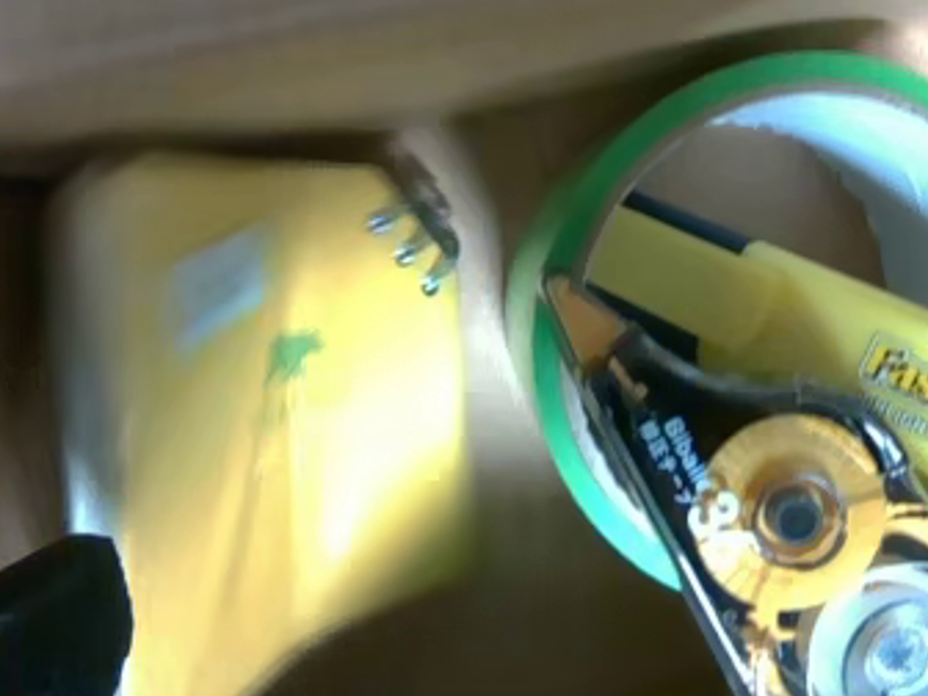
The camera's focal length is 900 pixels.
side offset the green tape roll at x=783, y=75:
4 centimeters to the right.
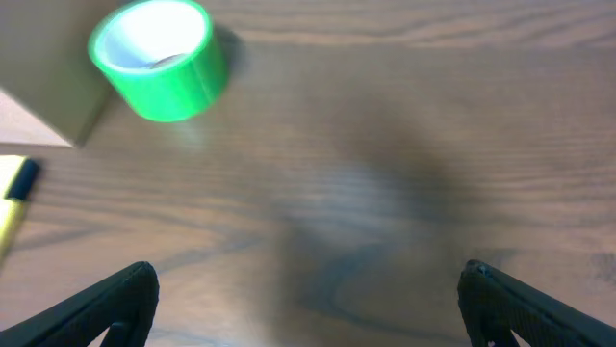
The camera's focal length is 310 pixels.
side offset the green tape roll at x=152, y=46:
13 centimeters to the left.
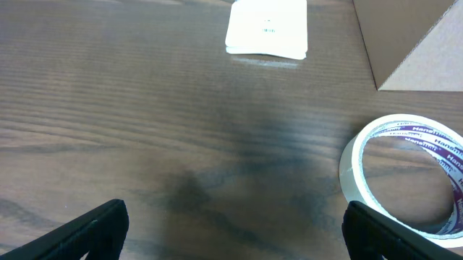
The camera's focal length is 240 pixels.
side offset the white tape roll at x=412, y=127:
14 centimeters to the right.
